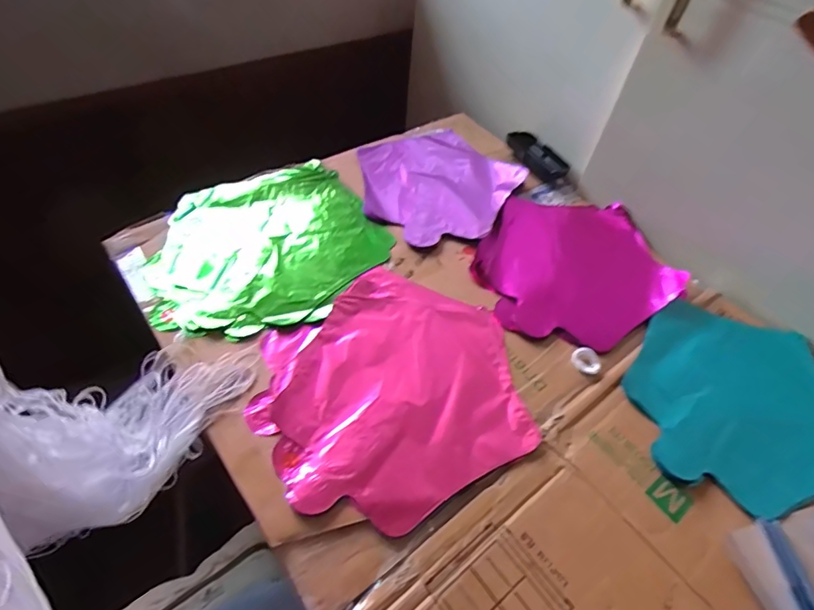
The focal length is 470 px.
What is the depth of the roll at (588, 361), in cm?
49.3
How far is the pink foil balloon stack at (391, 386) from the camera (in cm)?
46.4
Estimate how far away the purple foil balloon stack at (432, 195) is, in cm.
67.0
